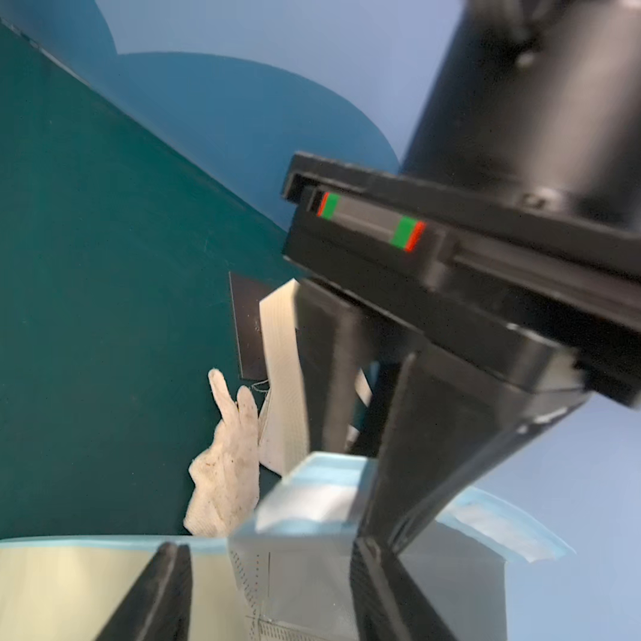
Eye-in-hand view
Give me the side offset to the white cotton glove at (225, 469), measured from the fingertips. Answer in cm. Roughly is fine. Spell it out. four centimetres to the left
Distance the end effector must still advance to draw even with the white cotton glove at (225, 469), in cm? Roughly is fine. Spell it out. twenty-seven centimetres
